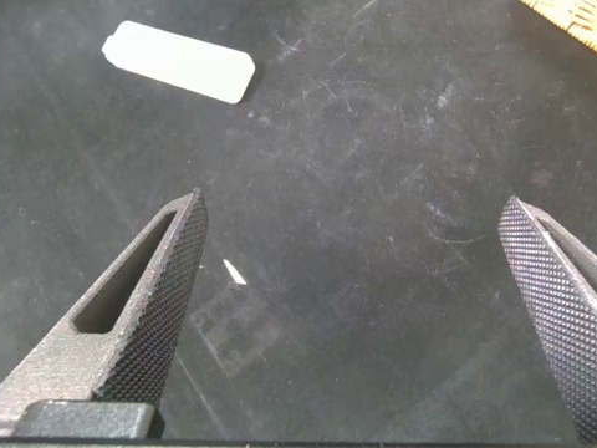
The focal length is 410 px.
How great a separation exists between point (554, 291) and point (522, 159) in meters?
0.177

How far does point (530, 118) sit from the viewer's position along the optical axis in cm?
24.6

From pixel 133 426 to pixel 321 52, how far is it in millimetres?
281

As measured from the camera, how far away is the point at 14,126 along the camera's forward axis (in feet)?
1.174

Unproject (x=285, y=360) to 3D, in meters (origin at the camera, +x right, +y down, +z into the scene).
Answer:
(-0.008, 0.084, 0.251)

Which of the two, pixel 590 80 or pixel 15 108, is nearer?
pixel 590 80

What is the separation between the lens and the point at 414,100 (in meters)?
0.269

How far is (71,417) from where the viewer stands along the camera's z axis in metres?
0.071

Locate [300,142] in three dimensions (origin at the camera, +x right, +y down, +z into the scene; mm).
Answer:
(2, -57, 284)

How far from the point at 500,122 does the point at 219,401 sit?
251mm

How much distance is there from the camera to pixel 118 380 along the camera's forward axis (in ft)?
0.271

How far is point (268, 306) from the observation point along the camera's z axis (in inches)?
10.31

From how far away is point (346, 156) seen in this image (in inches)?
10.72

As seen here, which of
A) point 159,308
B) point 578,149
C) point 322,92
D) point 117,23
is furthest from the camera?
point 117,23

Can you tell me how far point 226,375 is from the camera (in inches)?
10.16

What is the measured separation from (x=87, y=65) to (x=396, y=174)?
0.915 feet

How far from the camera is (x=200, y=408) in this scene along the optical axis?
0.258 m

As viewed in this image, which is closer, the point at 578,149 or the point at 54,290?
the point at 578,149

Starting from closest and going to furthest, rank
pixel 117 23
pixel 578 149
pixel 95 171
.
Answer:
pixel 578 149 → pixel 95 171 → pixel 117 23

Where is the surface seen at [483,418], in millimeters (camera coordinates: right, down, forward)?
(102, 107, 214)

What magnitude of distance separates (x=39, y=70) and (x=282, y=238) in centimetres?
27.7

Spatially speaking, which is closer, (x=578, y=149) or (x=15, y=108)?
(x=578, y=149)

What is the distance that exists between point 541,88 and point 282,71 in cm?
17.7
